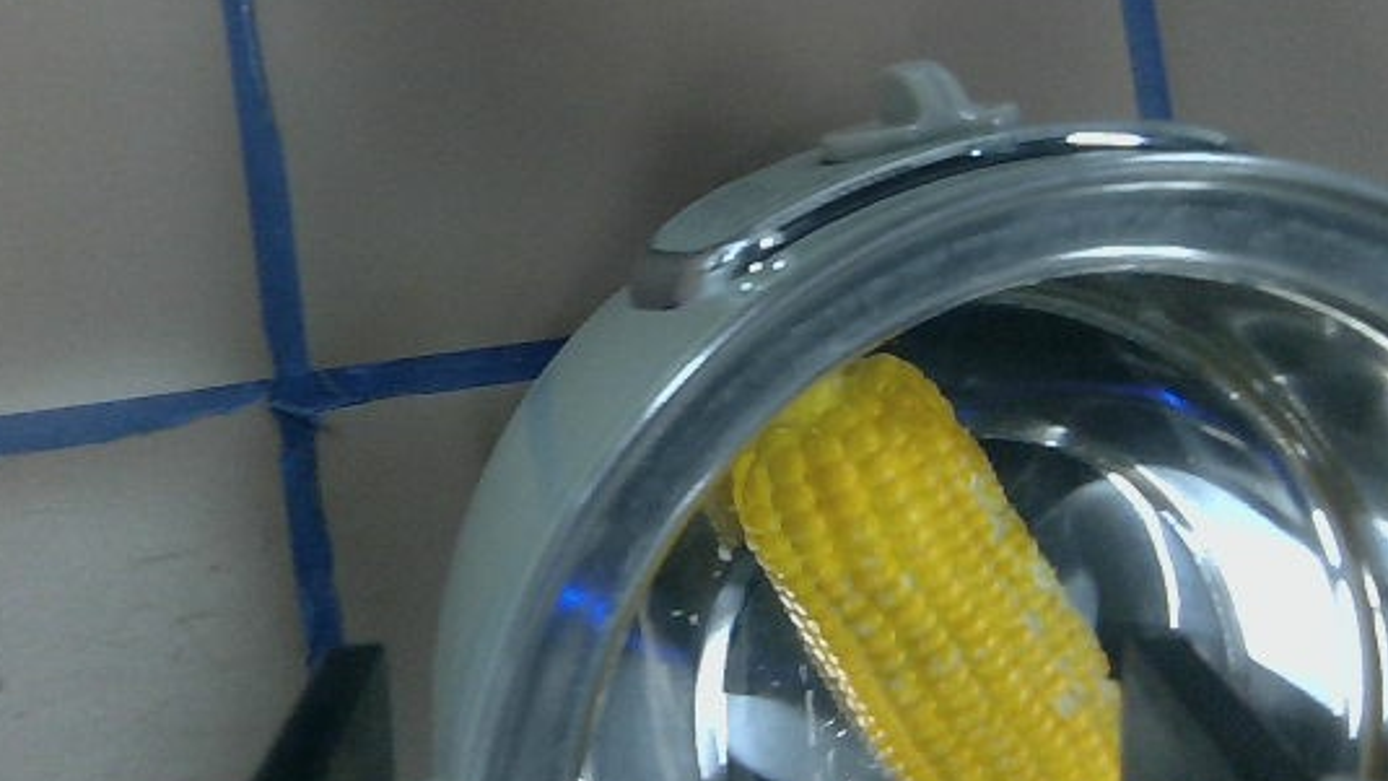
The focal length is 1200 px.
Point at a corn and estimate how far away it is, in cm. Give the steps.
Location: (943, 634)
Edges: (841, 702), (1052, 574)
Apparent size = sqrt((1052 - 841)^2 + (702 - 574)^2) = 247 px
True size ≈ 5.0 cm
Depth = focal length * true size / apparent size = 1200 * 5.0 / 247 = 24.3 cm
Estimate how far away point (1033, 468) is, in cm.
29.3
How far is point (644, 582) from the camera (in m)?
0.185
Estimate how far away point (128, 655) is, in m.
0.297
